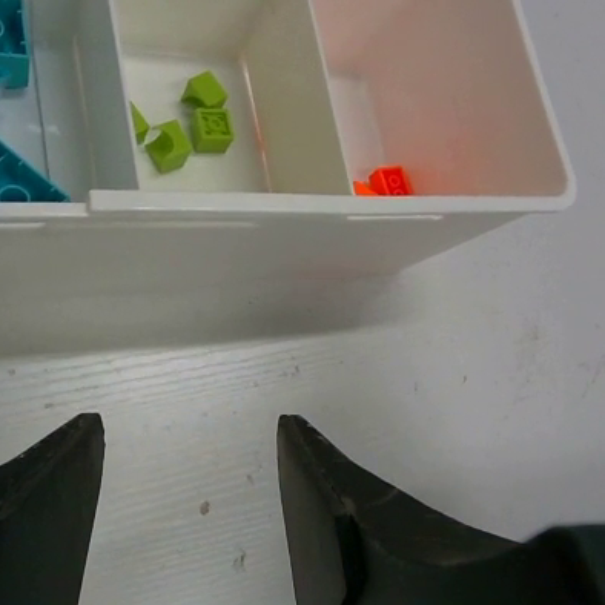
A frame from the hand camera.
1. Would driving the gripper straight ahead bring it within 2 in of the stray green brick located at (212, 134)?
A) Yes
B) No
A
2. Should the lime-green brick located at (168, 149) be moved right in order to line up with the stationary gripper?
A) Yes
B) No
A
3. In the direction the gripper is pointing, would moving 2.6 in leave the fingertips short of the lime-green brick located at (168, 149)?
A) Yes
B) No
A
